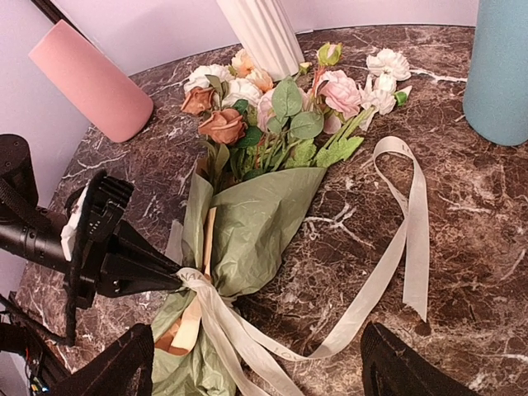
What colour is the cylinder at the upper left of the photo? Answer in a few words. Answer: Pink
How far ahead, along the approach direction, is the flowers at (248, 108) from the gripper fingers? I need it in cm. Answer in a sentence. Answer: Along where the gripper points, the separation between its tips and the flowers at (248, 108) is 29.8 centimeters.
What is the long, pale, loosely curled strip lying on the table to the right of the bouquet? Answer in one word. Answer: Ribbon
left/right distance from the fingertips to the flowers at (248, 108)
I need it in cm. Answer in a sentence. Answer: Relative to the jaws, the side-to-side position of the flowers at (248, 108) is 1.1 centimeters to the left.
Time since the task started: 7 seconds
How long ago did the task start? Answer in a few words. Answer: 7 seconds
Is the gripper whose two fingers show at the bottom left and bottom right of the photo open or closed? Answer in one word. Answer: Open
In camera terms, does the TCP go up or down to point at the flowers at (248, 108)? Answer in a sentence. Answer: Judging by the wrist camera, the tool tip reaches alignment with the flowers at (248, 108) by moving up.
